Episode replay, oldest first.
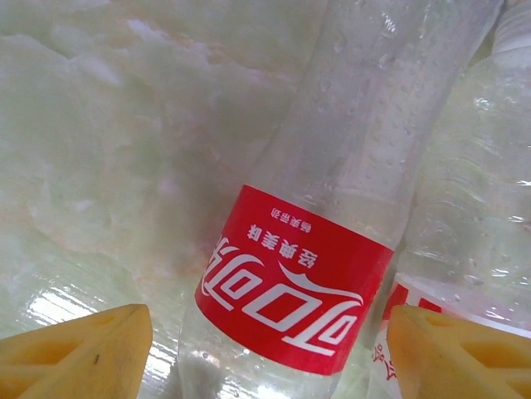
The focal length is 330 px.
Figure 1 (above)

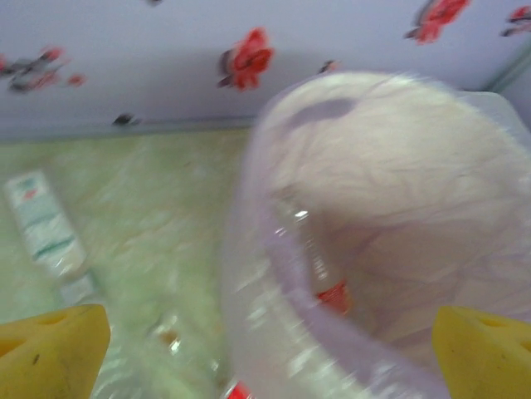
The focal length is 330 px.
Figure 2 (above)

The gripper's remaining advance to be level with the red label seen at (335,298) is 21 cm.
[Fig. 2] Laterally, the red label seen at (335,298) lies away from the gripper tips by 8 cm to the right.
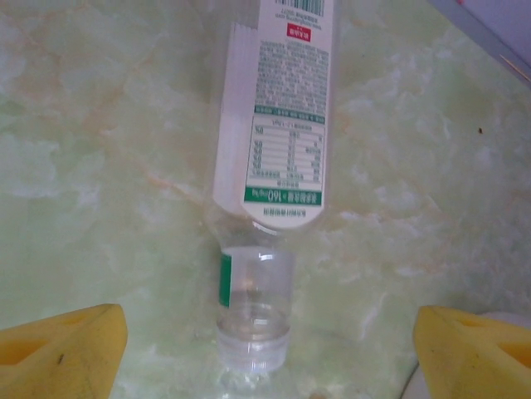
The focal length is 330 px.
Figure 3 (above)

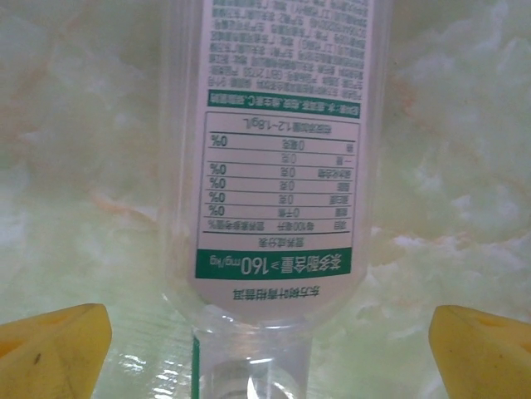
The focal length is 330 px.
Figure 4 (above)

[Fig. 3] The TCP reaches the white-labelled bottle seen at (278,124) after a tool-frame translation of 0 cm to the right, 3 cm up and 8 cm forward.
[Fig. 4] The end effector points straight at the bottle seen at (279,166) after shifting 0 cm to the right and 4 cm up.
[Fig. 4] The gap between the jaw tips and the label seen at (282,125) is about 5 cm.
